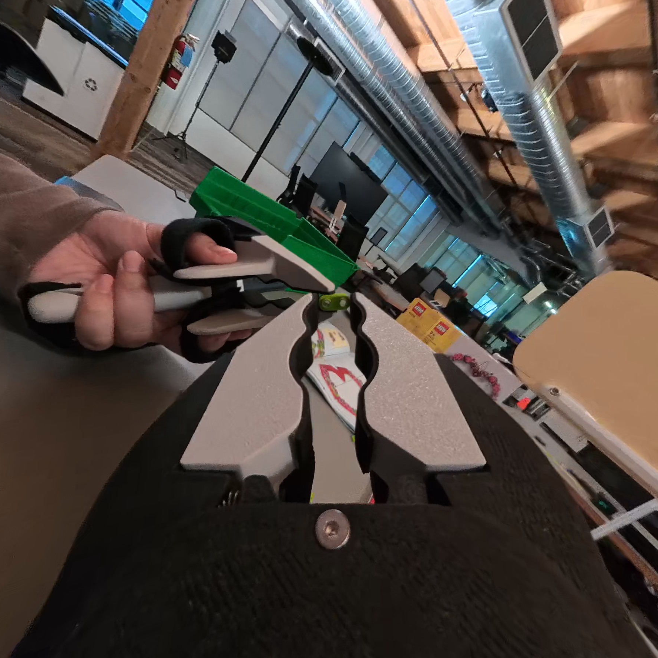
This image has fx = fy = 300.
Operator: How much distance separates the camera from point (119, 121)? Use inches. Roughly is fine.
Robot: Point (119, 121) sits about 87 inches away.
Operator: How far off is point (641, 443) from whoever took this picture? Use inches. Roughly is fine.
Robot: About 15 inches from the camera.
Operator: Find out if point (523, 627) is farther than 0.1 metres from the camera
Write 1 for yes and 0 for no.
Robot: 0
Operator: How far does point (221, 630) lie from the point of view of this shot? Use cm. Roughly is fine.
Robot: I'd estimate 4 centimetres.
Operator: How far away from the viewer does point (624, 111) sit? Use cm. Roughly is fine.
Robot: Around 293 centimetres.
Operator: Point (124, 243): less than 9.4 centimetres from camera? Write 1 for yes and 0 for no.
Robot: 0
